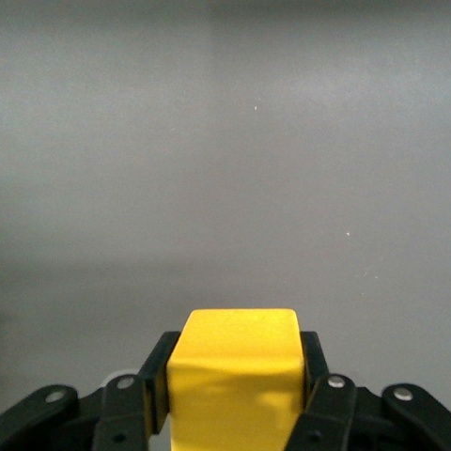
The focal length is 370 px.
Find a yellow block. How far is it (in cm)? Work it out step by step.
Pixel: (236, 364)
Opposite edges: (168, 380), (303, 380)
Apparent span = 303 − 168 = 135 px
True span ≈ 4.7 cm
Depth = focal length × true span ÷ apparent span = 370 × 4.7 ÷ 135 = 12.9 cm
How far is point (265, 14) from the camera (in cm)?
50.1
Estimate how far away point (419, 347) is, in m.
0.599
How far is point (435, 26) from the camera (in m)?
0.498
